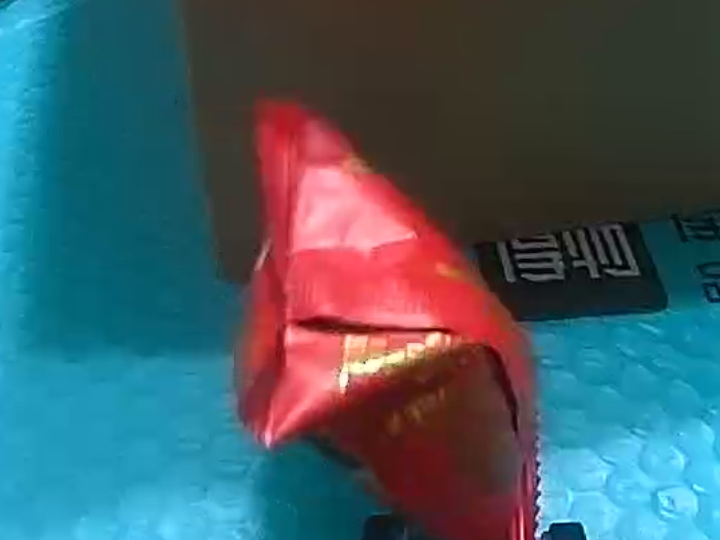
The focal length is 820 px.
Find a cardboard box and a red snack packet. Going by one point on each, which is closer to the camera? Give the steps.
Cardboard box: at (538, 43), depth ≈ 13.0 cm
Red snack packet: at (375, 346), depth ≈ 9.2 cm
Comparison: 9.2 < 13.0
Closer: red snack packet
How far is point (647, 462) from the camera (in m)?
0.143
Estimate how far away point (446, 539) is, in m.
0.117
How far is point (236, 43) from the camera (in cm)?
11.8
